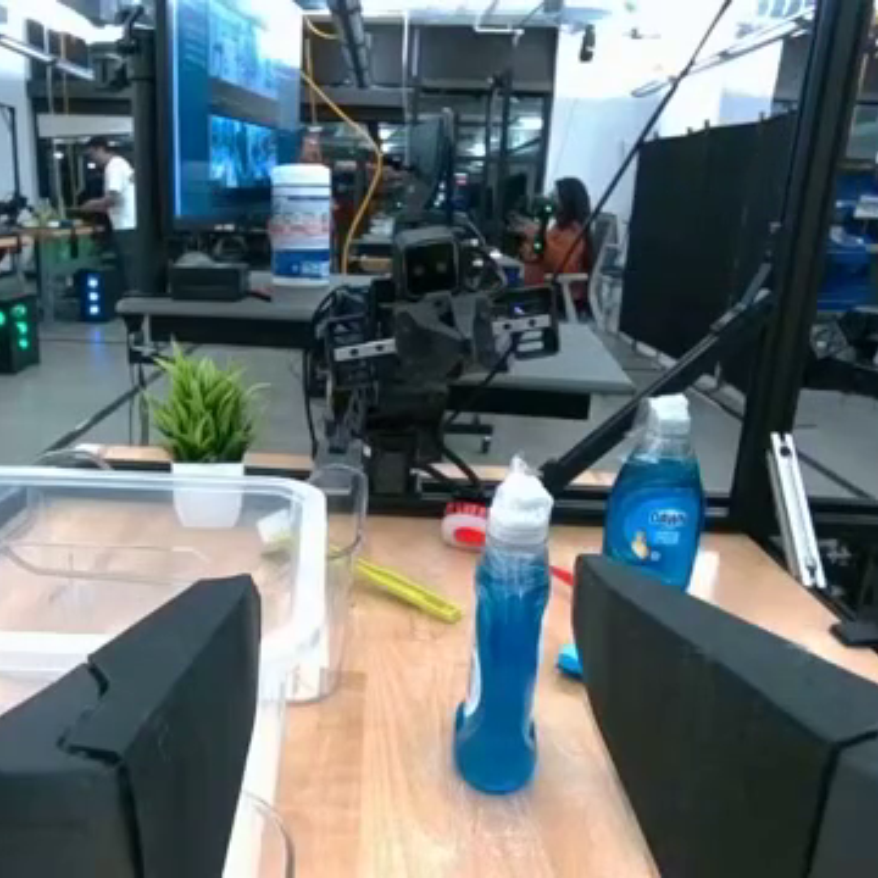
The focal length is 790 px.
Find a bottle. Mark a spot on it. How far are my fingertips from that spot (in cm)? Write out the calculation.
Where the fingertips would meet: pixel (408, 585), depth ≈ 11.0 cm
Bottle: pixel (493, 728), depth ≈ 40.9 cm
Ahead = object depth - fingertip depth = 40.9 - 11.0 = 29.9 cm
Right of the fingertips ≈ 7.2 cm
Down from the fingertips ≈ 12.7 cm
Total distance = √(ahead² + right² + down²) = √(29.9² + 7.2² + 12.7²) = 33.3 cm
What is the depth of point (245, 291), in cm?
128.7
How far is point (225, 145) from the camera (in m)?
1.310
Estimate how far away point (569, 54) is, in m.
4.811
